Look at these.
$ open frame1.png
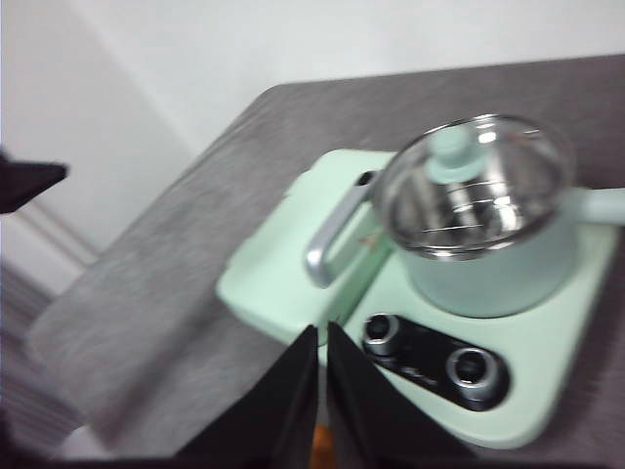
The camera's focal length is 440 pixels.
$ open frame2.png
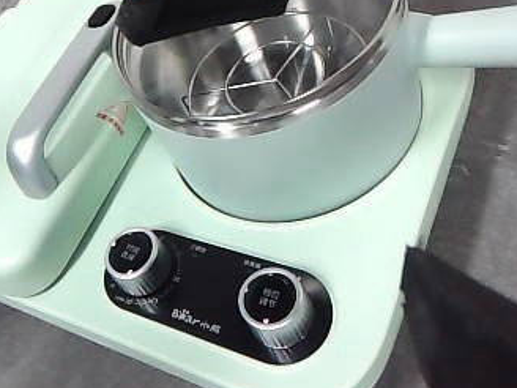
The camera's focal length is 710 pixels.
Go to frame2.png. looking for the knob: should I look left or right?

left

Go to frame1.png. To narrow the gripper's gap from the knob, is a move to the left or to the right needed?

right

